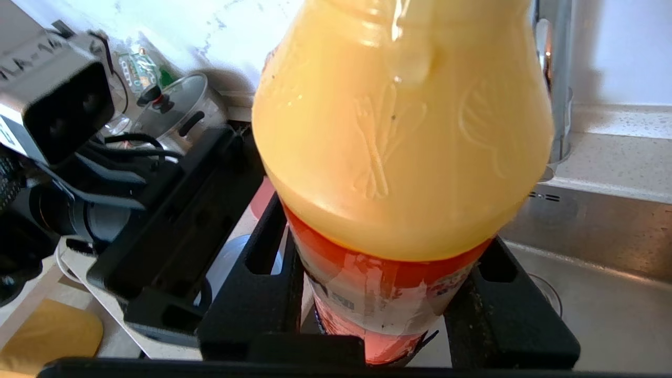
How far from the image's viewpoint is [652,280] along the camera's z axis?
0.50 meters

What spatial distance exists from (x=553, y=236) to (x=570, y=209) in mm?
87

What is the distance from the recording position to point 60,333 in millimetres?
1799

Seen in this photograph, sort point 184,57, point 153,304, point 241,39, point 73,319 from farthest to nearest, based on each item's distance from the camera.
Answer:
point 73,319 > point 184,57 > point 241,39 > point 153,304

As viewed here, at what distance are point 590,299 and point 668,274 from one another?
10.4 cm

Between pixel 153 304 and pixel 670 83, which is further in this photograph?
pixel 670 83

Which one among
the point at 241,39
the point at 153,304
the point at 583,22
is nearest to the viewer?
the point at 153,304

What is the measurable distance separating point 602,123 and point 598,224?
0.14 m

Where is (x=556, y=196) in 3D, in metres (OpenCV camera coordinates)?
(0.312, 0.009, 0.471)

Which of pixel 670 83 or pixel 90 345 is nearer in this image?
pixel 670 83

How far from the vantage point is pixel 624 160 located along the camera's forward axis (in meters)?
0.42

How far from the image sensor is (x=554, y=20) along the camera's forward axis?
0.21 metres

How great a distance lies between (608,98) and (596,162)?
0.08 meters

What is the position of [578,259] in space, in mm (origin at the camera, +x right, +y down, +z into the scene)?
(407, 116, 558)

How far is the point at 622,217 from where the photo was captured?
43.8 centimetres

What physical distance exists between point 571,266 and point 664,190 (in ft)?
0.71

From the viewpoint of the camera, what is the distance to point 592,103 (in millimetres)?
430

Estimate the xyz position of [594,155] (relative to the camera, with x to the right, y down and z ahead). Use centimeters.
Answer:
(34.7, -4.5, 44.6)

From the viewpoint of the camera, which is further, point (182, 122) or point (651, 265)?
point (182, 122)

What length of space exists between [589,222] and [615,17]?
27.3 centimetres

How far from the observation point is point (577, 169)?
1.464 ft

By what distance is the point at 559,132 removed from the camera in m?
0.26

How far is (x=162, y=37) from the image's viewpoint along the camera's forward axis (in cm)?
87.7
